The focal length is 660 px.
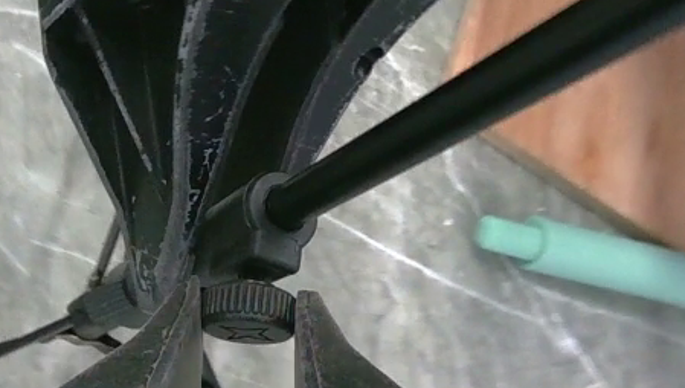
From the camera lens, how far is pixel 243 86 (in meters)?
0.136

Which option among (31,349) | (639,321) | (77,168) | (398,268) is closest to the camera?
(31,349)

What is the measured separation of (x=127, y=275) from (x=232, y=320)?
0.199 feet

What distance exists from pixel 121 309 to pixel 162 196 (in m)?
0.060

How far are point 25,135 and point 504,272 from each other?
0.911 feet

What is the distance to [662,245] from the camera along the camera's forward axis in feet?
1.541

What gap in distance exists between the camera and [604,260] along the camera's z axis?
1.346ft

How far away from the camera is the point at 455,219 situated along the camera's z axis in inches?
15.72

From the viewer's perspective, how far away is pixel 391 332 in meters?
0.359

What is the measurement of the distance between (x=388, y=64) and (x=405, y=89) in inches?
0.69

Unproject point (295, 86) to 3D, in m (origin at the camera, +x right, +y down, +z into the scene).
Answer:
(-0.011, -0.024, 0.152)

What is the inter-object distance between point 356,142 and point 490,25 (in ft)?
1.107

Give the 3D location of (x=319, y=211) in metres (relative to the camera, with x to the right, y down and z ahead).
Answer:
(-0.005, 0.004, 0.136)

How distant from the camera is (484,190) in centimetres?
41.6

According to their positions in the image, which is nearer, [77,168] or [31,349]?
[31,349]

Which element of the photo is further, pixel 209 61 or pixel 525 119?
pixel 525 119

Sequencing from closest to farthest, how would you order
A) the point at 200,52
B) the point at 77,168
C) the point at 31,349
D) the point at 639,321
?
the point at 200,52 → the point at 31,349 → the point at 77,168 → the point at 639,321

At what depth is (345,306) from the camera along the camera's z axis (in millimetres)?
349

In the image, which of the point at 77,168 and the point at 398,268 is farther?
the point at 398,268

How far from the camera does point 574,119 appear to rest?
17.74 inches

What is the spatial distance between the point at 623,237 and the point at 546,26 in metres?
0.406

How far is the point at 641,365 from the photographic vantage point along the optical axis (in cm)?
44.5

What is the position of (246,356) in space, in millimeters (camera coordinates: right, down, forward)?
(-47, 79, 315)
